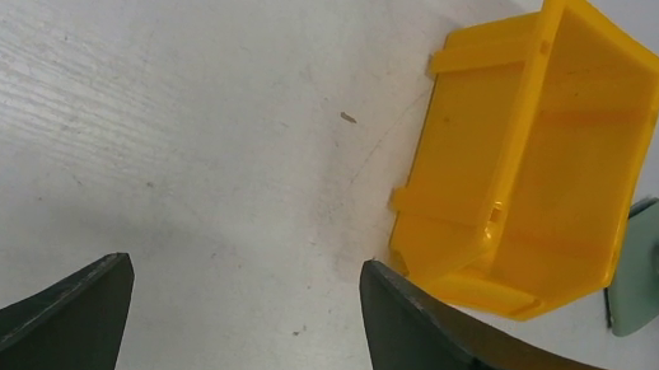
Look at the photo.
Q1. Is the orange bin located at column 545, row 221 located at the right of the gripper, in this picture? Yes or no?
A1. Yes.

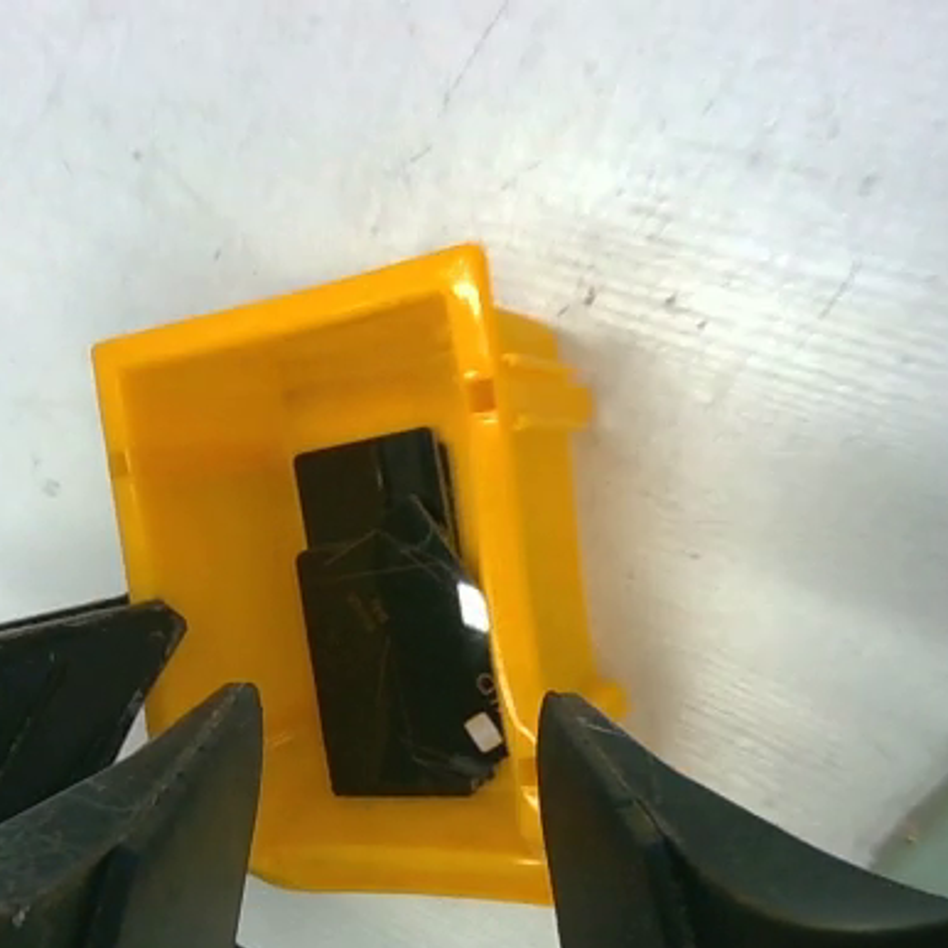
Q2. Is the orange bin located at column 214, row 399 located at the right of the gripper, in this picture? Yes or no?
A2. No.

